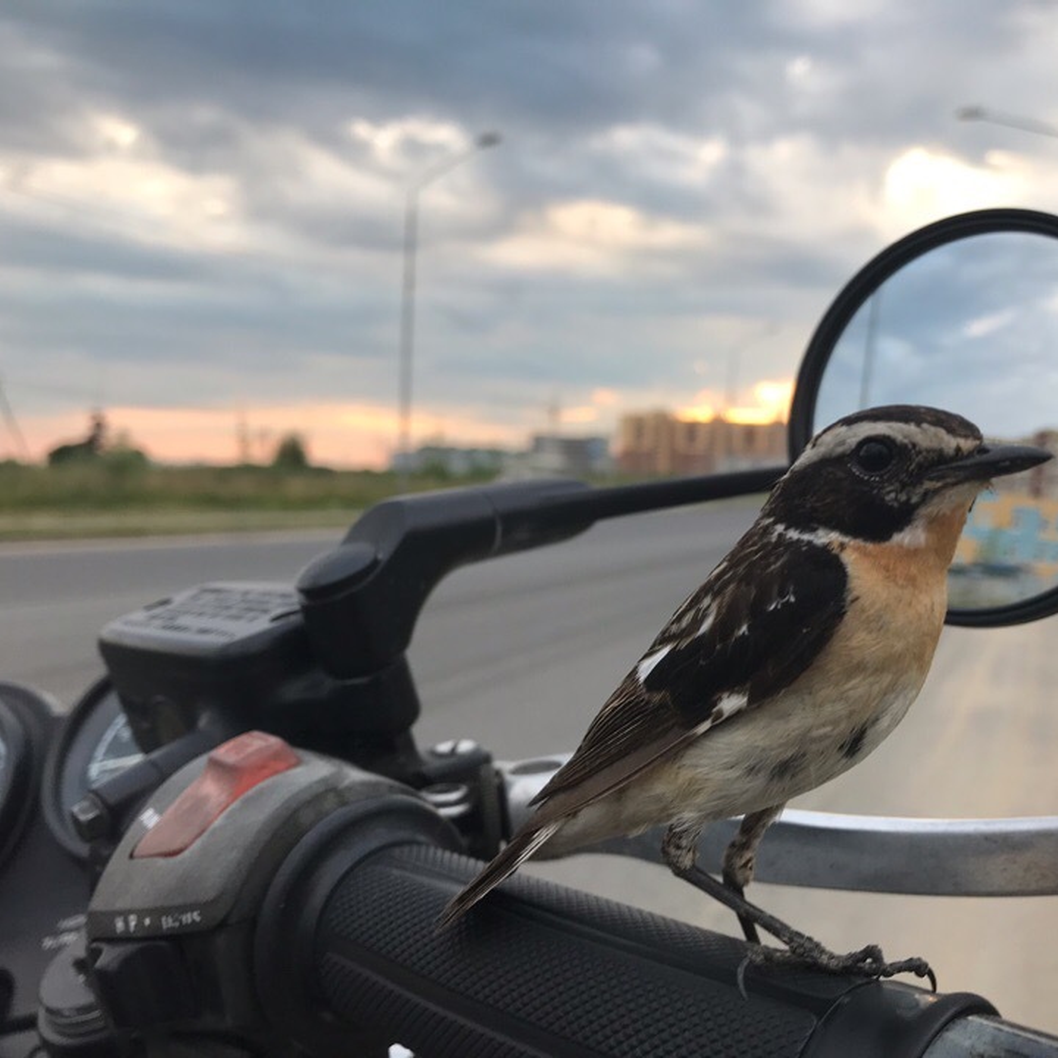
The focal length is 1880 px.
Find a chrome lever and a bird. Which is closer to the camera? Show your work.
Chrome lever: at (942, 851), depth ~ 36.1 cm
Bird: at (778, 664), depth ~ 30.7 cm
Compare the depths: 30.7 < 36.1
Closer to the camera: bird
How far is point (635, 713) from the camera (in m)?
0.33
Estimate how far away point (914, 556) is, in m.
0.31
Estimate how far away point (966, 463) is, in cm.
29.5
